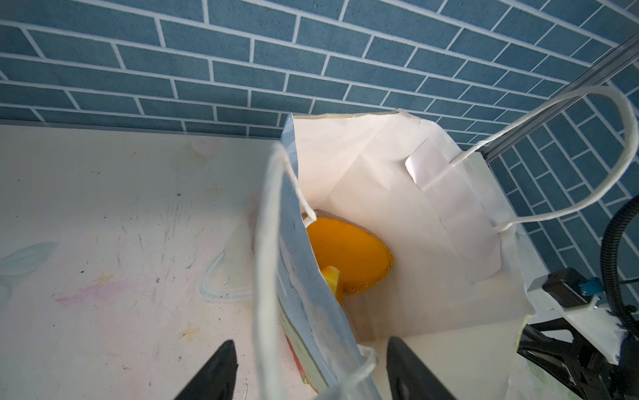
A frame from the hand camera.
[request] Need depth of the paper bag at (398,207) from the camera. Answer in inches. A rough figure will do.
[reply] 10
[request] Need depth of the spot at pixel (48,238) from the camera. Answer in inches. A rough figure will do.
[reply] 12
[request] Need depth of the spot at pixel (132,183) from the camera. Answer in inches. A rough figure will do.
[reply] 15
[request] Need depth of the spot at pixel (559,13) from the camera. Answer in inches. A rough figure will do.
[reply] 15
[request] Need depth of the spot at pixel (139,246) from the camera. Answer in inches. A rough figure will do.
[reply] 13
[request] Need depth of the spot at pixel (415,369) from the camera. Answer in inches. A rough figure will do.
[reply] 3
